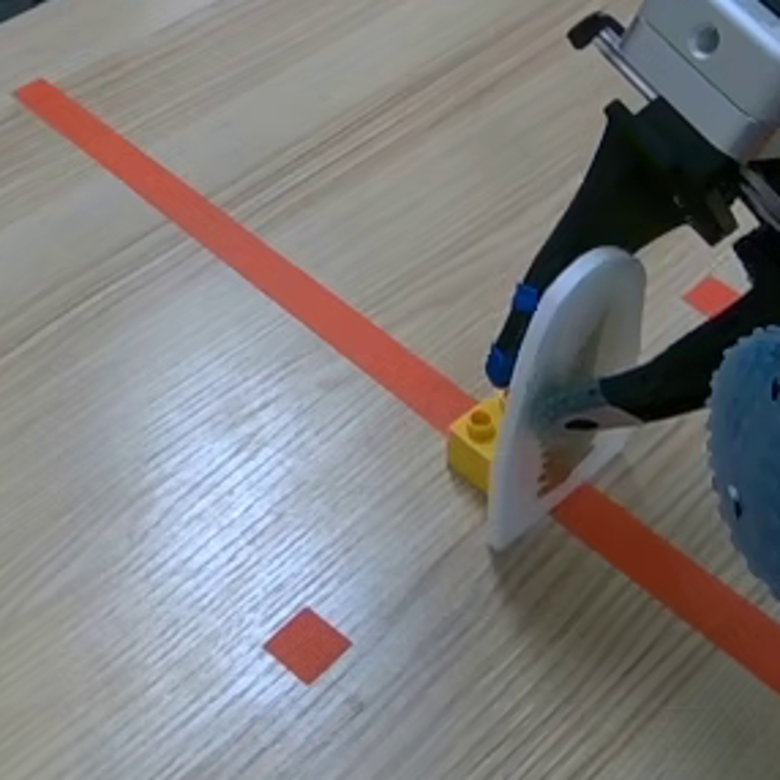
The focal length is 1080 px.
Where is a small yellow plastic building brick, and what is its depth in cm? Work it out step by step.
Pixel: (470, 445)
Opposite edges: (464, 479), (480, 402)
Apparent span = sqrt((480 - 464)^2 + (479 - 402)^2) = 79 px
Real span ≈ 2.6 cm
Distance = focal length * real span / apparent span = 1080 * 2.6 / 79 = 35.5 cm
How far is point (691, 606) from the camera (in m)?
0.32
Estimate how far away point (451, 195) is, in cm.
44.8
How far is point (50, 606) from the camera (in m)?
0.34
